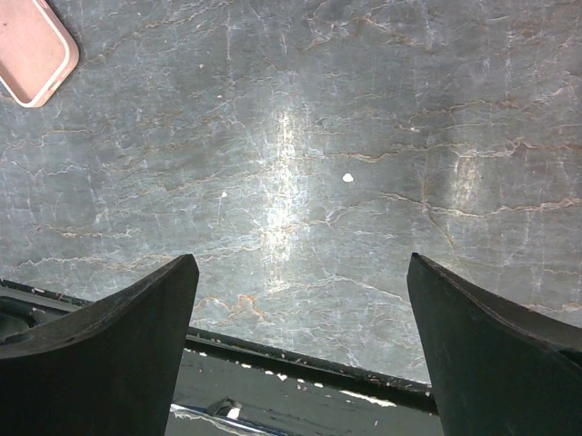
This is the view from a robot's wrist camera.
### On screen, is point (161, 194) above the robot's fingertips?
yes

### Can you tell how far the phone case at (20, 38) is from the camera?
32.2 cm

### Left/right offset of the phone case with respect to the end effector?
left 23.3 cm

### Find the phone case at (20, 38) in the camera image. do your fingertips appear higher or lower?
lower

